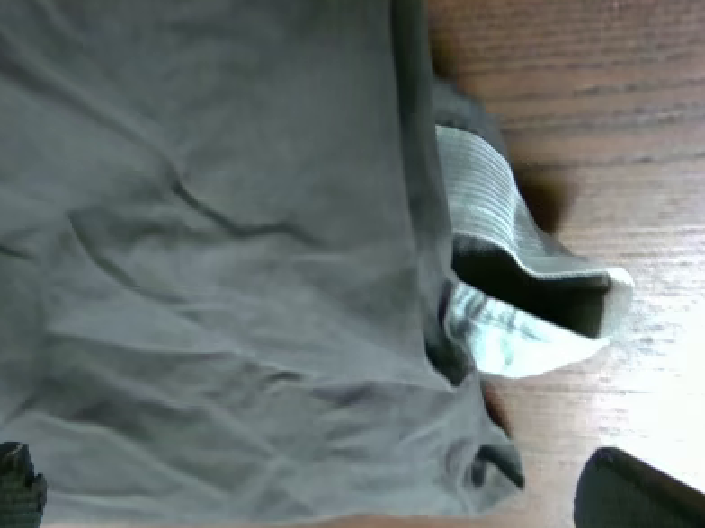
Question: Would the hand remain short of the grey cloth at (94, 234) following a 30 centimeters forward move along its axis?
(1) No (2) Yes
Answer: 1

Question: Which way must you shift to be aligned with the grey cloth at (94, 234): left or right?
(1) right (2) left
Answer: 2

